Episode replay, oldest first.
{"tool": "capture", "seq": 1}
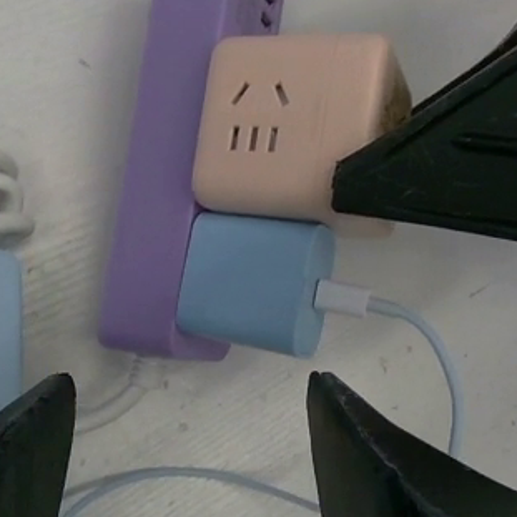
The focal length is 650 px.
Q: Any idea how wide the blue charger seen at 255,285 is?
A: 4.3 centimeters
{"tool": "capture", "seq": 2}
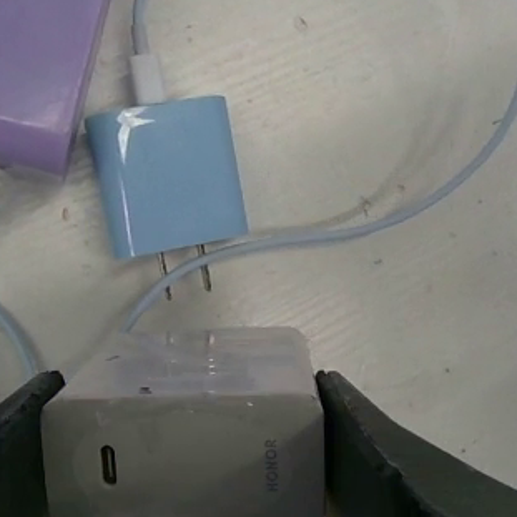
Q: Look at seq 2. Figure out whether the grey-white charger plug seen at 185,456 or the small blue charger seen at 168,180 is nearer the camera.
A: The grey-white charger plug
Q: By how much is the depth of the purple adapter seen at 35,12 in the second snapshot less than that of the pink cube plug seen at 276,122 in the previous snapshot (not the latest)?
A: 4.5 centimeters
